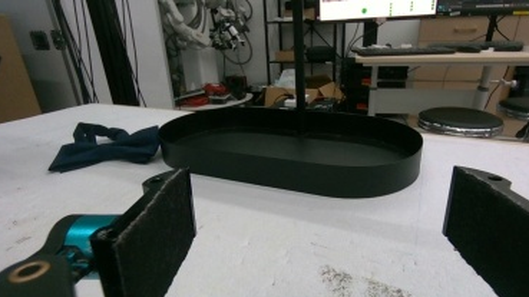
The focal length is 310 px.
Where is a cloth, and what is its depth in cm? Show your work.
Pixel: (131, 147)
Edge pixels: (61, 148), (158, 137)
Size in the image = √((158 - 61)² + (148 - 137)²) = 98 px
True size ≈ 11.5 cm
Depth = focal length × true size / size in the image = 310 × 11.5 / 98 = 36.4 cm
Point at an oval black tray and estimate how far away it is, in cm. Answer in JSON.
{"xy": [331, 154], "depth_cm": 35.6}
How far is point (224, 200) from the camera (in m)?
0.270
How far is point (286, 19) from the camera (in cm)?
297.5
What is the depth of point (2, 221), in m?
0.248
